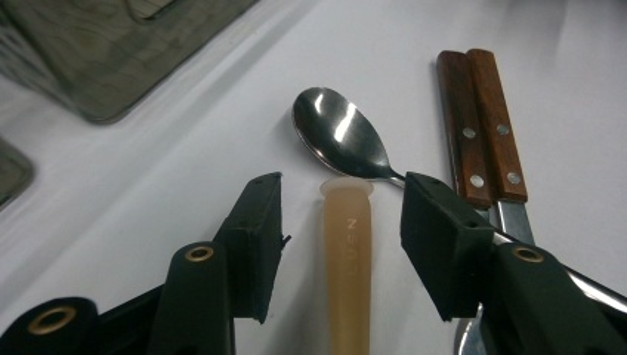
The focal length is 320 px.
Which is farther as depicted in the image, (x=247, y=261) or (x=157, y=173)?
(x=157, y=173)

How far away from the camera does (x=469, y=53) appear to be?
0.599 feet

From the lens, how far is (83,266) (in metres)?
0.11

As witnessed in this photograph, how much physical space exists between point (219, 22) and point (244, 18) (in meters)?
0.02

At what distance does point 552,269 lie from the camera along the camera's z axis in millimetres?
61

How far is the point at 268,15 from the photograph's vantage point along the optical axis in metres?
0.20

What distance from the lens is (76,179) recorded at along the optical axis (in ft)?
0.42

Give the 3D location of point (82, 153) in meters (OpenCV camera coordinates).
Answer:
(-0.098, -0.010, 0.134)

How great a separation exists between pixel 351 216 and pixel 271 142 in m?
0.06

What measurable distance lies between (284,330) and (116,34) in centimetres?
12.7

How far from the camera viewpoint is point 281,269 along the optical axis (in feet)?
0.39

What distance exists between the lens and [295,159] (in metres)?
0.15

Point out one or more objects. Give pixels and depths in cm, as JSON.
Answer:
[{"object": "translucent amber handle", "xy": [348, 266], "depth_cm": 10.8}]

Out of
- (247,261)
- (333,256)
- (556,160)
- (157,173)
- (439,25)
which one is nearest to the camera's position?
(247,261)

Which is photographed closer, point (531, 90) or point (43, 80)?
point (43, 80)

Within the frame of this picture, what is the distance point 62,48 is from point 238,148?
7.1cm

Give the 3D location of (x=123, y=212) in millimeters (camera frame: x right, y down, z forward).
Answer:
(-74, 13, 124)

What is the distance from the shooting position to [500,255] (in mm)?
65
